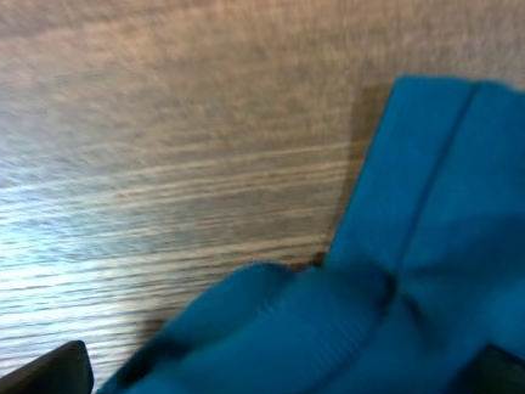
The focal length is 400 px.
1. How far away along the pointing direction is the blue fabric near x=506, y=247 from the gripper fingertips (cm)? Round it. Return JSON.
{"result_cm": 2}
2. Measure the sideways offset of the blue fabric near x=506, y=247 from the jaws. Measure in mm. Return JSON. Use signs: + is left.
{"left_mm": -58}
